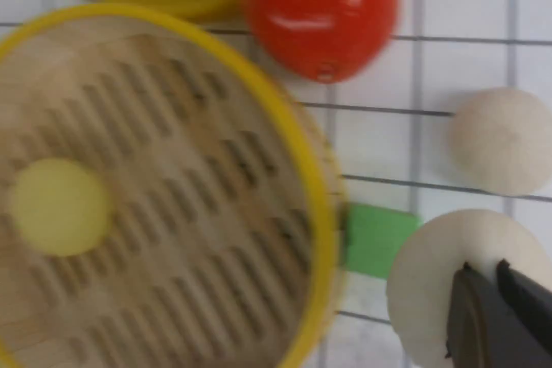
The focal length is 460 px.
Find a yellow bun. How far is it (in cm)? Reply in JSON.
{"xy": [60, 205], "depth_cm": 25.6}
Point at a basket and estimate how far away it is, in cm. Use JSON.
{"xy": [112, 90], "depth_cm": 28.8}
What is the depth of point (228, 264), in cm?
27.3
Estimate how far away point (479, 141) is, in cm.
22.2
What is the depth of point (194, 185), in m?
0.279
